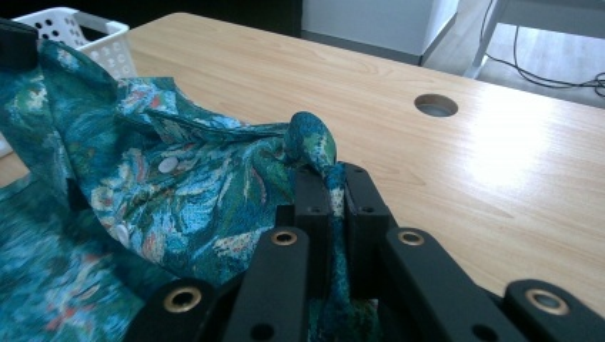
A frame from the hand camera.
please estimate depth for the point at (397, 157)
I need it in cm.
30.9
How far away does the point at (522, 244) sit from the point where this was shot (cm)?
23.6
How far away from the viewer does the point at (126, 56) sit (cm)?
38.9
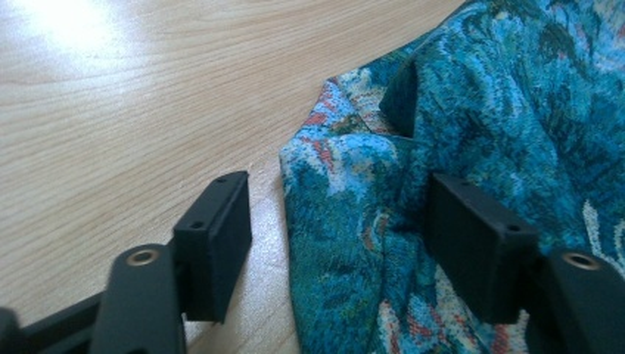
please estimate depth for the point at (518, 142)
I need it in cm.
10.1
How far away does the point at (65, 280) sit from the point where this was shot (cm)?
9.1
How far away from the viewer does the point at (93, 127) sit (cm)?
12.0
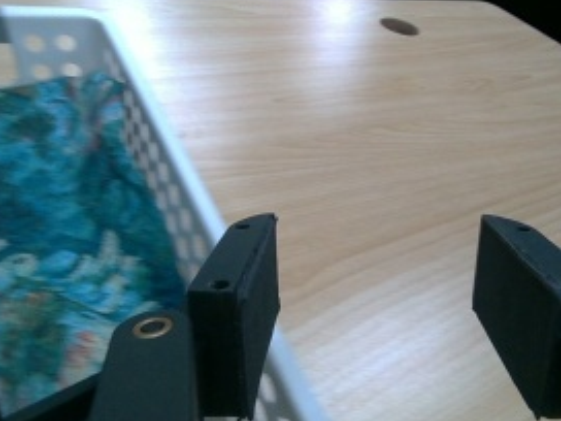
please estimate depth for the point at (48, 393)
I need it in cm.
13.8
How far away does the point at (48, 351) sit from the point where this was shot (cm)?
14.4
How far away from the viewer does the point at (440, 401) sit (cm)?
19.1
